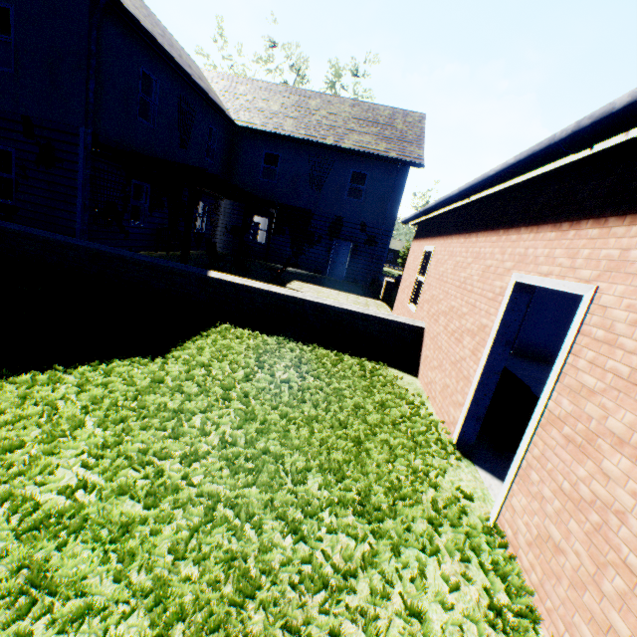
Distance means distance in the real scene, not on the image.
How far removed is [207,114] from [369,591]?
1787cm

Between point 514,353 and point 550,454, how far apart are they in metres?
9.18

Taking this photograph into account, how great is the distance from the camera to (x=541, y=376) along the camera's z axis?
329 inches

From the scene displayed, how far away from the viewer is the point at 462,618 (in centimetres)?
191

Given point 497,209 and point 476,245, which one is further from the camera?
point 476,245

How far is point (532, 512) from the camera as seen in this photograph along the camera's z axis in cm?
242

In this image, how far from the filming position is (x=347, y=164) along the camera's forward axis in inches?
691

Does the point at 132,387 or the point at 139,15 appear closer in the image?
the point at 132,387

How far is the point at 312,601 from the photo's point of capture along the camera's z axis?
1.89 m

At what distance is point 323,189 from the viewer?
17953 millimetres

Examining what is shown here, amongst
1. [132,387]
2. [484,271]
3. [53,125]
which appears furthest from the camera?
[53,125]

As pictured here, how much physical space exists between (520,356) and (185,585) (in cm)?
1096

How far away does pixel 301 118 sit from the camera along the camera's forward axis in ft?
61.4

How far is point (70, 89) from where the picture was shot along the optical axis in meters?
8.64

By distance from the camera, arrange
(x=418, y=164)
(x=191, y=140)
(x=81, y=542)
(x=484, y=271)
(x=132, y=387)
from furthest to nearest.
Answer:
1. (x=418, y=164)
2. (x=191, y=140)
3. (x=484, y=271)
4. (x=132, y=387)
5. (x=81, y=542)

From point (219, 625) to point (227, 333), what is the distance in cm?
457

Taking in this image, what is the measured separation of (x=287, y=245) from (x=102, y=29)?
1151 cm

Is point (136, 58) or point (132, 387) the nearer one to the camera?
point (132, 387)

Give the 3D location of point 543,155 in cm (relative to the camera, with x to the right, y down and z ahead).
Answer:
(195, -140, 275)

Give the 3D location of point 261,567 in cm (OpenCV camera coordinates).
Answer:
(-36, 155, 198)

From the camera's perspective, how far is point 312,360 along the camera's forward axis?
5461 millimetres

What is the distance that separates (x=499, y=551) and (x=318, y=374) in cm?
296

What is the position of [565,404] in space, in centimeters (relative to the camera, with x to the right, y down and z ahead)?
(183, 64, 236)
